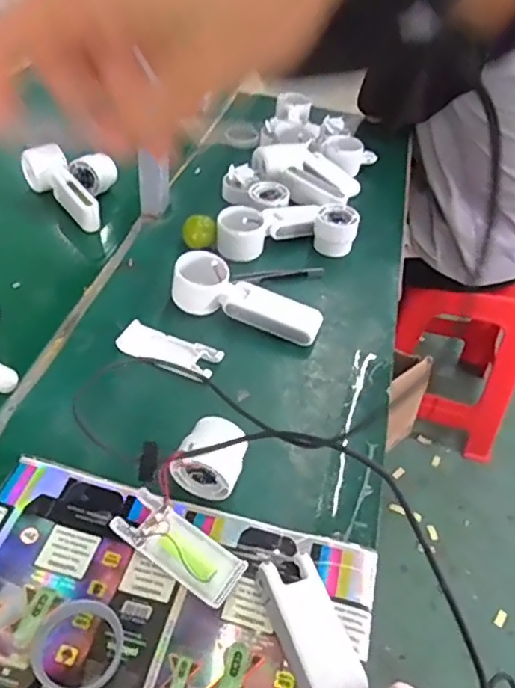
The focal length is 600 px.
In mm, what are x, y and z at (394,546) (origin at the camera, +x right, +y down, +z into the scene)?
(299, 441, 1313)

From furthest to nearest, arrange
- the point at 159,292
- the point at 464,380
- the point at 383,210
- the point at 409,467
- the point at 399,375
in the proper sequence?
1. the point at 464,380
2. the point at 409,467
3. the point at 399,375
4. the point at 383,210
5. the point at 159,292

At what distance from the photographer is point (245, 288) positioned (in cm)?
66.4

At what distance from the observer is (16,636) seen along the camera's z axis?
0.415m

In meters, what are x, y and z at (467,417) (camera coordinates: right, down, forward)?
(0.477, 0.167, 1.363)

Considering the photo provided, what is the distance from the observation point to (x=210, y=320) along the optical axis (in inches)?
25.85

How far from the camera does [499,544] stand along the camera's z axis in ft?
4.325

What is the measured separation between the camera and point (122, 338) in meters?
0.630

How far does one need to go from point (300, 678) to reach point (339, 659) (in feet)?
0.101

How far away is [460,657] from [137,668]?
3.195ft

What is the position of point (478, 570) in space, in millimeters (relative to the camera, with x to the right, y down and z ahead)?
(465, 475, 1262)

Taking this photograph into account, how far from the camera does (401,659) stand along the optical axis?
1.148m

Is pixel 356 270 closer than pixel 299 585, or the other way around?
pixel 299 585

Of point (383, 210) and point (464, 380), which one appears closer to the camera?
point (383, 210)

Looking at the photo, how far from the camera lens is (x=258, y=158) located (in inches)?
34.26

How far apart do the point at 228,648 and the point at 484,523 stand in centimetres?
109.1

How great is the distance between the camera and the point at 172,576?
45.0 cm

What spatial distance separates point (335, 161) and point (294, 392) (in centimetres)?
45.9

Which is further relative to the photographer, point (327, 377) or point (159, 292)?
point (159, 292)

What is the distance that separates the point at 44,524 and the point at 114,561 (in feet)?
0.219

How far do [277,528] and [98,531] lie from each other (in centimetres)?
14.4

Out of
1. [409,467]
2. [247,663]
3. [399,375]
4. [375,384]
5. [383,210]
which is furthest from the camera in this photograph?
[409,467]

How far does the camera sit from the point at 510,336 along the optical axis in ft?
4.112
